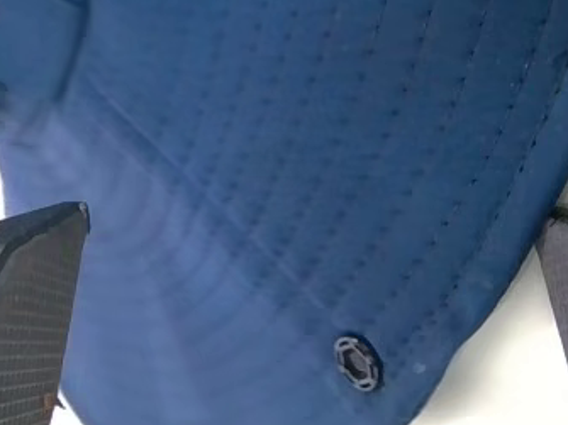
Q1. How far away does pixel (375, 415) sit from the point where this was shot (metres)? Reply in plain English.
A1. From the lens, pixel (375, 415) is about 0.117 m away.

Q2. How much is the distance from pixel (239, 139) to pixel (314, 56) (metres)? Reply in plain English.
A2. The distance separating pixel (239, 139) and pixel (314, 56) is roughly 0.025 m.

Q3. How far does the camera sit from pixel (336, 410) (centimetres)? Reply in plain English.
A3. Pixel (336, 410) appears at a camera distance of 12.4 cm.

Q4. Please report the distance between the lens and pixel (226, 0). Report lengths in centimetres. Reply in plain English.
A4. The distance between the lens and pixel (226, 0) is 13.1 cm.

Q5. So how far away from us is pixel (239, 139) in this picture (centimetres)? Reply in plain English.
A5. The z-distance from the camera to pixel (239, 139) is 12.8 cm.

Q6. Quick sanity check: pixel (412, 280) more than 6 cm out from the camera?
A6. yes

